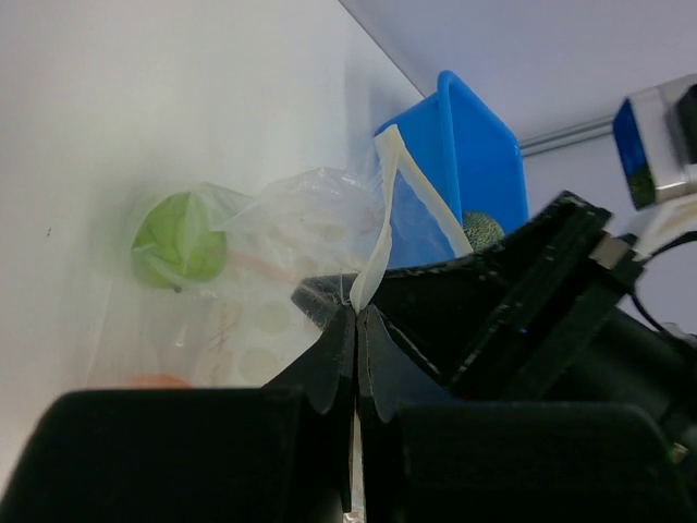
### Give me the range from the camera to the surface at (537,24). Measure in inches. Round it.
I'd say 25 inches.

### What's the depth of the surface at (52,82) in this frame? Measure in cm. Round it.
The surface at (52,82) sits about 28 centimetres away.

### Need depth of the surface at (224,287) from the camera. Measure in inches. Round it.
About 14 inches.

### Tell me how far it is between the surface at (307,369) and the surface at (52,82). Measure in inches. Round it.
12 inches or so.

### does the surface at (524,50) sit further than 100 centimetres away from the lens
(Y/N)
N

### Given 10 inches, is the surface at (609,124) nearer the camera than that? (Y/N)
N

